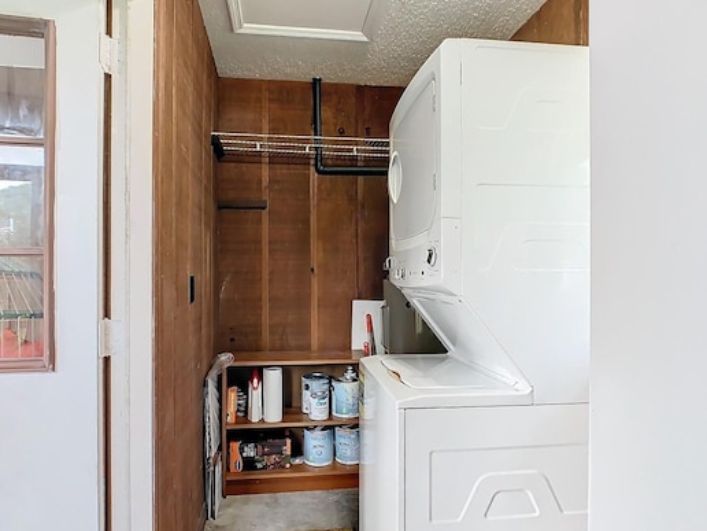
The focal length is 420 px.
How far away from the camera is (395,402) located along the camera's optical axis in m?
1.32

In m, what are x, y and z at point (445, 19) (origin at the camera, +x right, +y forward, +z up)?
(0.43, 2.09, 1.15)

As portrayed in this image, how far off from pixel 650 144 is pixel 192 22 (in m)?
1.87

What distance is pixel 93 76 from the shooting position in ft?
4.07

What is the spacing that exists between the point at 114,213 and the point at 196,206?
70 centimetres

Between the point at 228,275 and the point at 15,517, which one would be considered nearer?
the point at 15,517

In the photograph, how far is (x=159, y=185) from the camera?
1.33 m

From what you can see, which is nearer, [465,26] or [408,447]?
[408,447]

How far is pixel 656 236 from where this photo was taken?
47 centimetres

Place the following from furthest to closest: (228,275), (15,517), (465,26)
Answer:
(228,275)
(465,26)
(15,517)

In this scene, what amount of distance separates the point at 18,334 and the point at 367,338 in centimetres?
182

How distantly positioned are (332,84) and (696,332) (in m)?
2.69

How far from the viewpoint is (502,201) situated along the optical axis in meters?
1.40

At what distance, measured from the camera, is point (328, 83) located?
2.77 m

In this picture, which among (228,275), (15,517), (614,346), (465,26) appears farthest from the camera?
(228,275)

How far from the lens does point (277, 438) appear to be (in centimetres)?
253

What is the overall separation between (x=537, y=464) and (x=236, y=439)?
1.74 m

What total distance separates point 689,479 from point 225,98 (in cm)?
282

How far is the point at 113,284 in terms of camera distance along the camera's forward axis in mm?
1255

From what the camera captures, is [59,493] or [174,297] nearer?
[59,493]

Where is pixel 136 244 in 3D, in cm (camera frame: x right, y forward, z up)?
(-67, 127, 6)

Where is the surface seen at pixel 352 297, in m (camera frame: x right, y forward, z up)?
(-0.01, 2.76, -0.21)

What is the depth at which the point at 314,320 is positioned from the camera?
2.72m
